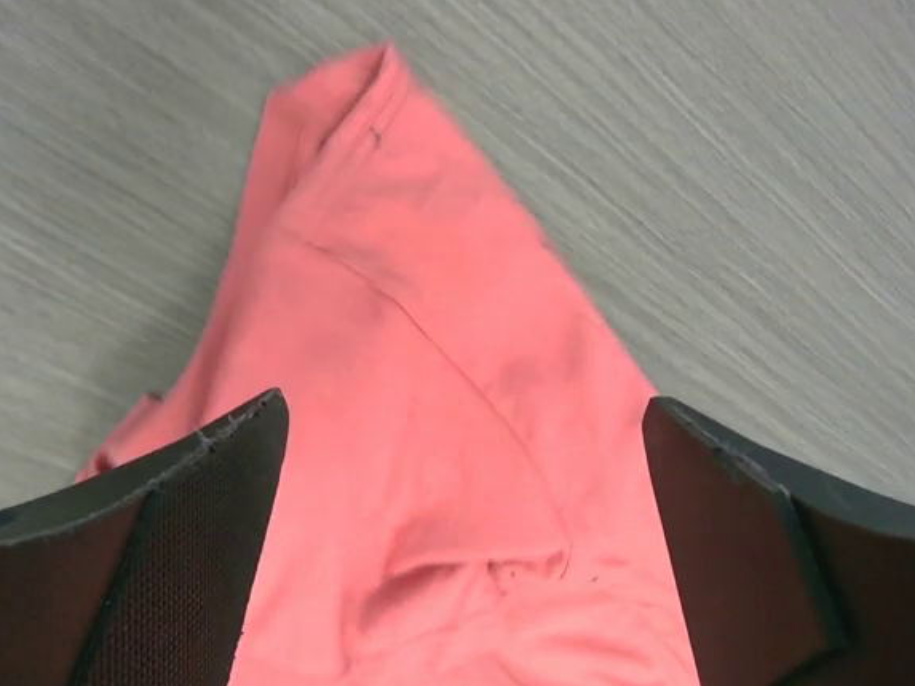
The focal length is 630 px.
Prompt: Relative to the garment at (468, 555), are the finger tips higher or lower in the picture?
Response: higher

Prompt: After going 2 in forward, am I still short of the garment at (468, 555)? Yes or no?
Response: no

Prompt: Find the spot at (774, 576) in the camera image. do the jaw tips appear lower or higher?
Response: higher

